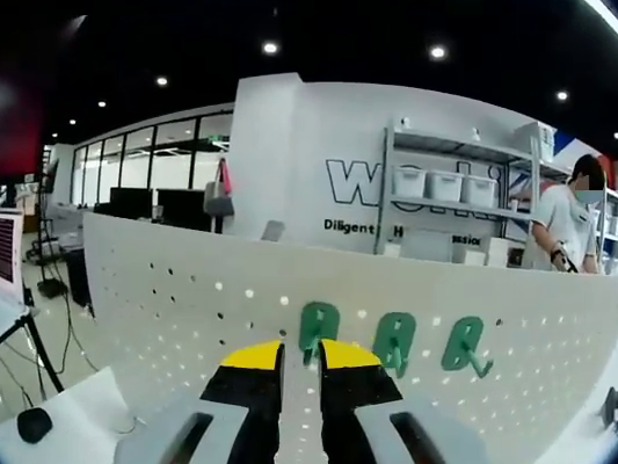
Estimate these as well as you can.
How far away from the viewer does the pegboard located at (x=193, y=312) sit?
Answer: About 181 millimeters
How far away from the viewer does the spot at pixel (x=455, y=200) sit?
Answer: About 1774 millimeters
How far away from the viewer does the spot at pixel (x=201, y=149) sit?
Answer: About 3388 millimeters
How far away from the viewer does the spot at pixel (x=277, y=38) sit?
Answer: About 2042 millimeters
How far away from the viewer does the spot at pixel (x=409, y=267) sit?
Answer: About 137 millimeters
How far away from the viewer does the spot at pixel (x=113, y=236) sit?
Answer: About 201 millimeters
